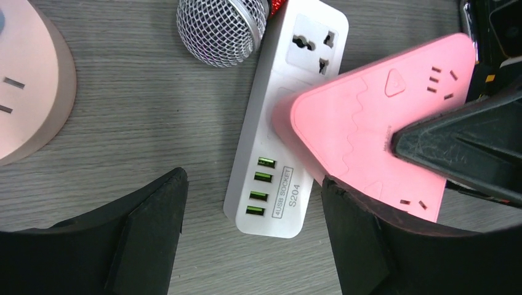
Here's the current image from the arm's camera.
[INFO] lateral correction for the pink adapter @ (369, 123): Right.
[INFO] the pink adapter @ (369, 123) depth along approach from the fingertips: 2.6 cm.
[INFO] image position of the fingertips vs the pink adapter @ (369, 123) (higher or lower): Lower.
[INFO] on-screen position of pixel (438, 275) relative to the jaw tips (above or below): Below.
